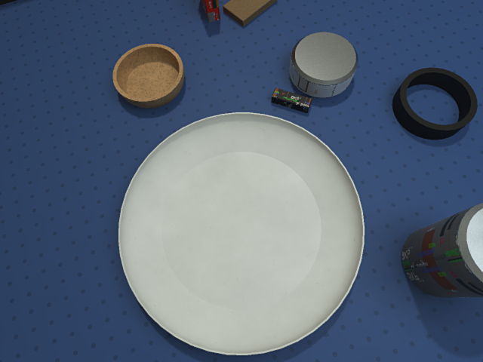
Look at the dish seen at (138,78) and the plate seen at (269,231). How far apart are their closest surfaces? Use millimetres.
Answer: 59mm.
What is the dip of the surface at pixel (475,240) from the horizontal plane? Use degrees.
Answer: 0°.
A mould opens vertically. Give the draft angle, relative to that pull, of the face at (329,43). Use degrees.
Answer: 90°.
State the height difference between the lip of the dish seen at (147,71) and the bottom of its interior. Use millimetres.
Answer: 22mm.
